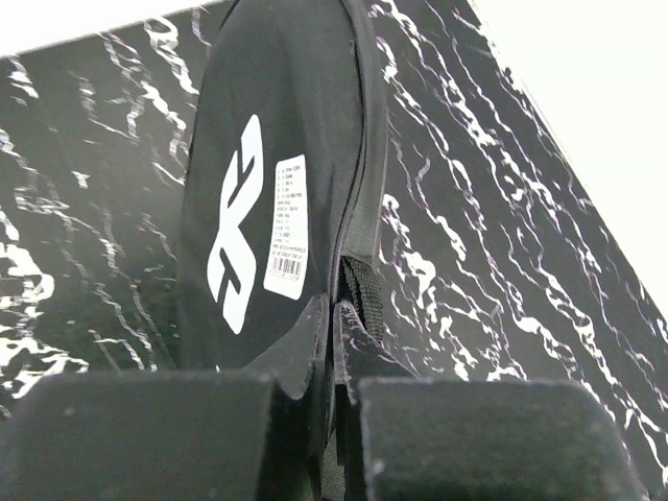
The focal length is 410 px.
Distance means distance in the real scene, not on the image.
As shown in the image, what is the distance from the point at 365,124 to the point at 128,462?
13.9cm

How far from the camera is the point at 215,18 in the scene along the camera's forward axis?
0.424m

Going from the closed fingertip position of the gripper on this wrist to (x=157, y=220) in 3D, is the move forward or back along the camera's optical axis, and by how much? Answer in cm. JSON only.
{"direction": "forward", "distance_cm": 21.6}

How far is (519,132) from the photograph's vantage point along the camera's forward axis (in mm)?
501

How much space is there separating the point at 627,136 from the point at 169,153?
1.758 ft

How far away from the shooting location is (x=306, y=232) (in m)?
0.165

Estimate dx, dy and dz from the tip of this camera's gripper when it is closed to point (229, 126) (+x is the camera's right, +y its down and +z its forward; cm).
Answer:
(-6.2, -9.6, 9.4)

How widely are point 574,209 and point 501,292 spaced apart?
6.27 inches

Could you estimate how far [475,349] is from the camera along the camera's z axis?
0.422m

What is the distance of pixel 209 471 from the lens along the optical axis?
2.9cm

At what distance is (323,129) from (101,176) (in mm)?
283

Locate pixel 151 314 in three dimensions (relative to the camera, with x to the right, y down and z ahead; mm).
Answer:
(-158, 52, 348)

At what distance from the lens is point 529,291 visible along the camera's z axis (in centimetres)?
45.5

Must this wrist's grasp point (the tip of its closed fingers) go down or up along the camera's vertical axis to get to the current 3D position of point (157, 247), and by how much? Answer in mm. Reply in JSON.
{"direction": "up", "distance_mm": 25}

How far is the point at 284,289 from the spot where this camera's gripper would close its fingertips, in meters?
0.037

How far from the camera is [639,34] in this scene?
448 millimetres

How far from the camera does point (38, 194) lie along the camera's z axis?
1.127 ft

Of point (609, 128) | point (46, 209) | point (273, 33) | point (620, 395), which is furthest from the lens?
point (609, 128)

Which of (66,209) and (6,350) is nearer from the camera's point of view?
(6,350)

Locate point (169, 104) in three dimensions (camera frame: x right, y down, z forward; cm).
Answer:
(-16.0, -14.5, 39.1)

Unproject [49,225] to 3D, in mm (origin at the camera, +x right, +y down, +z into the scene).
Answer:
(-242, -24, 341)

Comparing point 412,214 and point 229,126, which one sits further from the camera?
point 412,214

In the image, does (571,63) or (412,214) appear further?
(571,63)

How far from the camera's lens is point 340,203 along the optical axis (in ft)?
0.485

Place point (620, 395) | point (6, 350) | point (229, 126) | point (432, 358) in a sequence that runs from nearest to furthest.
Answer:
1. point (229, 126)
2. point (6, 350)
3. point (432, 358)
4. point (620, 395)

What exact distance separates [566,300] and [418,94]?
29.4 cm
